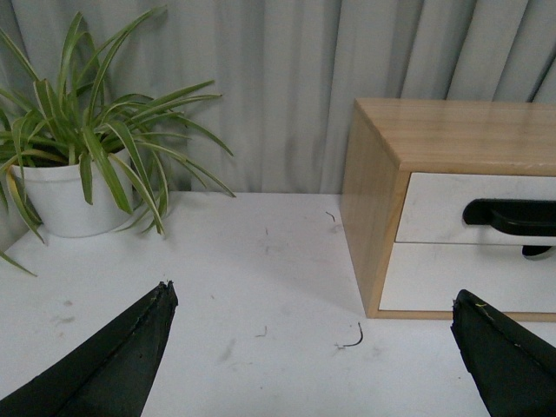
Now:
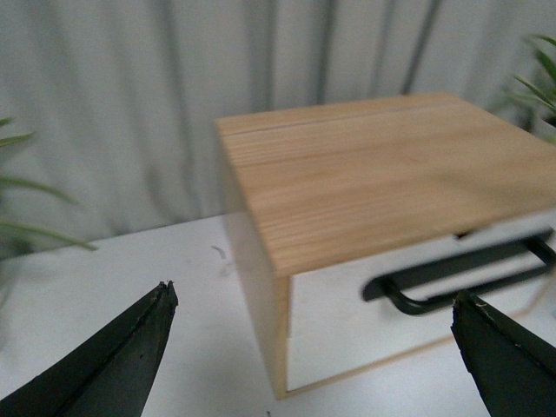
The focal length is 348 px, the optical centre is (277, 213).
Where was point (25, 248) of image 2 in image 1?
[185, 187]
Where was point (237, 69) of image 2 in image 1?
[380, 63]
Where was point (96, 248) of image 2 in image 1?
[236, 196]
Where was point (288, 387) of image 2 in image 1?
[381, 305]
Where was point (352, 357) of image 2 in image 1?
[443, 292]
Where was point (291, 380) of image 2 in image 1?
[386, 296]
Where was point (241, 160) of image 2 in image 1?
[376, 118]
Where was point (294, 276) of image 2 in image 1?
[412, 173]
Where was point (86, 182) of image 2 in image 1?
[243, 140]
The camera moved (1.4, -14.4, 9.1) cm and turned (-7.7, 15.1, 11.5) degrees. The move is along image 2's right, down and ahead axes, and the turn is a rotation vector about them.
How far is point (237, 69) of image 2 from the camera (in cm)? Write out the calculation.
Same point in image 1: (380, 63)
Lens distortion: small
With the camera's turn undone = (380, 63) rotated by (7.7, -15.1, -11.5) degrees = (252, 0)
Disparity in y = 0 − 69 = -69 px
Pixels from centre = 0 − 213 = -213 px
Depth = (focal length × move down − pixels from centre × move ahead) / disparity = (348 × (-14.4) − (-213) × 9.1) / (-69) = (-5011.2 − (-1938.3)) / (-69) = -3072.9 / (-69) = 44.5 cm
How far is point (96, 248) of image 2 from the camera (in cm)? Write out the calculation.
Same point in image 1: (236, 196)
Lens distortion: small
With the camera's turn undone = (236, 196) rotated by (7.7, -15.1, -11.5) degrees = (129, 165)
Disparity in y = 165 − 248 = -83 px
Pixels from centre = 165 − 213 = -48 px
Depth = (focal length × move down − pixels from centre × move ahead) / disparity = (348 × (-14.4) − (-48) × 9.1) / (-83) = (-5011.2 − (-436.8)) / (-83) = -4574.4 / (-83) = 55.1 cm
